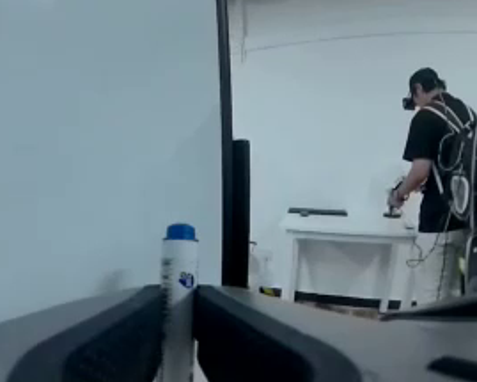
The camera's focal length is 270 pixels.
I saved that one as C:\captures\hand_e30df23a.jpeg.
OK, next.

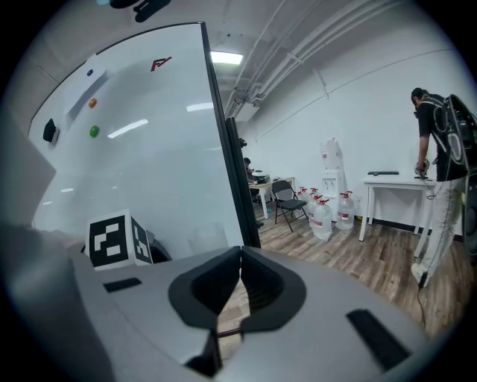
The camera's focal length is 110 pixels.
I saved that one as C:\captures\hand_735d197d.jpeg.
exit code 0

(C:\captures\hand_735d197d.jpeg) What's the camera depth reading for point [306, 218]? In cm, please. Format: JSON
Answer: {"estimate_cm": 194.0}
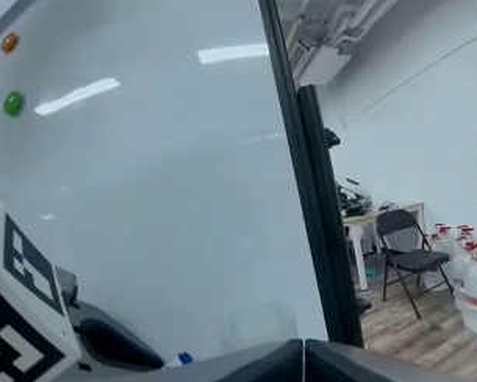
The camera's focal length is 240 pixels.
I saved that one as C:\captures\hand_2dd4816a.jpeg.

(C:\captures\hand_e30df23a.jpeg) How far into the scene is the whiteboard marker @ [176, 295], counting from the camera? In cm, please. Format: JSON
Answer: {"estimate_cm": 11.5}
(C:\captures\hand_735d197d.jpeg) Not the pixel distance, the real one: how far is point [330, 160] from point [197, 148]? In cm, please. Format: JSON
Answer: {"estimate_cm": 208.6}
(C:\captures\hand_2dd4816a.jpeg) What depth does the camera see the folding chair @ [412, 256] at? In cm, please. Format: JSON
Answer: {"estimate_cm": 156.5}
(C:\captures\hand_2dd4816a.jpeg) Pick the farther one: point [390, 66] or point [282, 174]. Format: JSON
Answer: {"estimate": "point [390, 66]"}
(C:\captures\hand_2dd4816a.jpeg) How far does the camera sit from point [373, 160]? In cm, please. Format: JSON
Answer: {"estimate_cm": 289.3}
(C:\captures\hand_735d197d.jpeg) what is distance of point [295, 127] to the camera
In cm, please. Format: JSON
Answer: {"estimate_cm": 214.3}
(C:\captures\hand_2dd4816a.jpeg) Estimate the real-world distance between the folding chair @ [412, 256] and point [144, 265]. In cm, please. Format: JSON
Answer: {"estimate_cm": 206.8}
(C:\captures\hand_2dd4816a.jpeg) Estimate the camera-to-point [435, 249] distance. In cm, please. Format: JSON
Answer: {"estimate_cm": 160.7}
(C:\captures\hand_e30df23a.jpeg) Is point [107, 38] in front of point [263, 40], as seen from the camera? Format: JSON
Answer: {"estimate": true}
